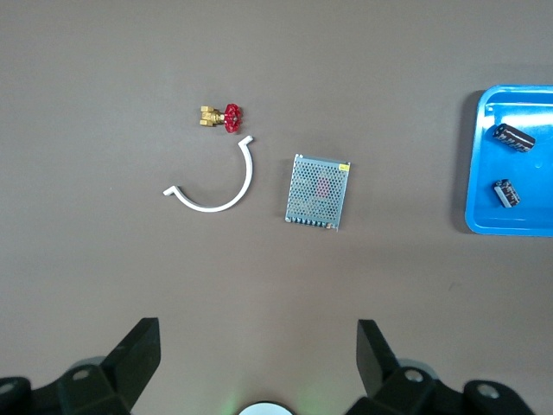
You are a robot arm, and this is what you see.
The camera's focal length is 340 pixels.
Q: What's the camera-distance offset of the surface at 317,335 beyond the surface at 397,29? In centimetres, please. Leave out the unit.
A: 9.9
Q: How far from the surface at 218,60 is the surface at 384,264? In centimetres, please. Leave out the unit.
A: 50.3
Q: What's the camera's distance to the surface at 295,320? In centimetres, please. Leave out the unit.
A: 68.9
Q: How far back from the lens is the surface at 67,137? In centimetres, please. Leave out the unit.
A: 65.1
Q: how far away is the surface at 218,60 from the camera in this shot
In centimetres, please. Leave out the unit.
A: 61.6
Q: Report the depth value at the surface at 82,118. In centimetres, please. Leave out the unit.
A: 64.4
